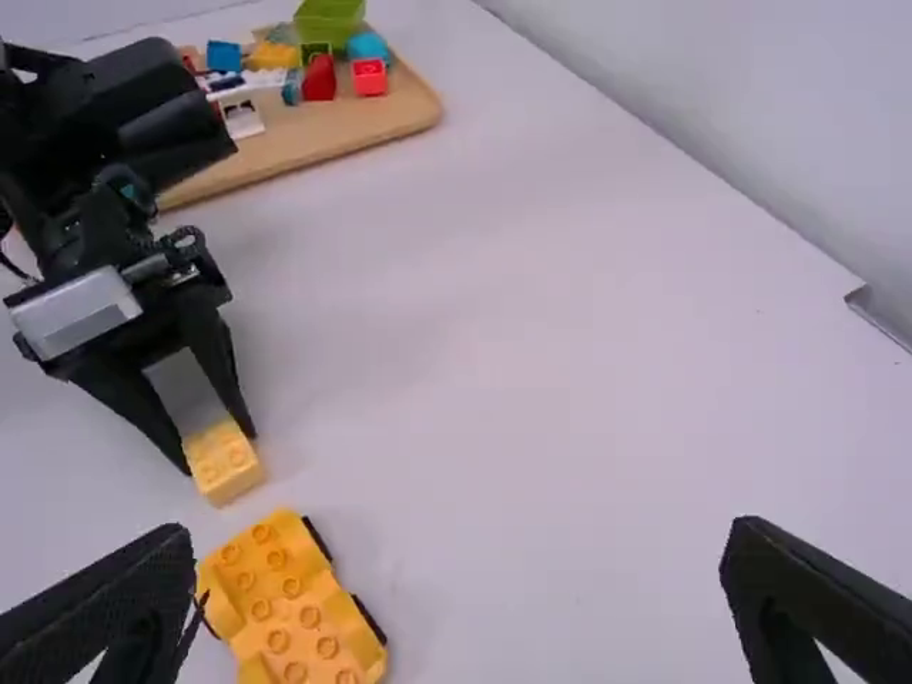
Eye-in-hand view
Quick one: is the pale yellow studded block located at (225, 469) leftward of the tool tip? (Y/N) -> Y.
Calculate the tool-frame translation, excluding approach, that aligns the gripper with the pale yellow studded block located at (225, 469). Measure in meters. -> left: 0.123, down: 0.112
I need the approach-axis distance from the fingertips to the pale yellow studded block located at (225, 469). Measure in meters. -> 0.165
